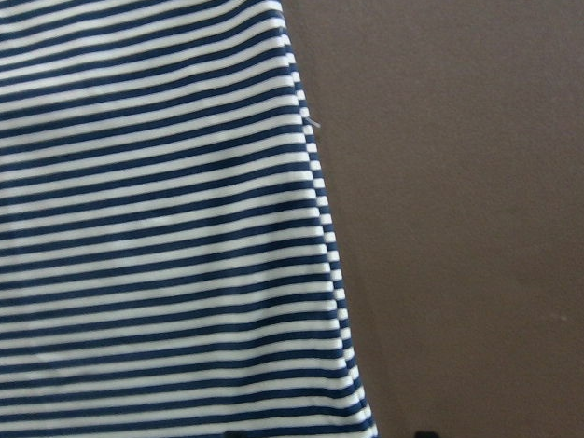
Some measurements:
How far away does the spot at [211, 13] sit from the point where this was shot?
156 mm
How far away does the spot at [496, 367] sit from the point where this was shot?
144 mm
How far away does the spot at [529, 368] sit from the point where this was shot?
142 mm
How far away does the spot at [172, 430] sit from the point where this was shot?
152 mm
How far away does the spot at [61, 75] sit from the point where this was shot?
163 mm
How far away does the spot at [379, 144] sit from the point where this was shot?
149 mm
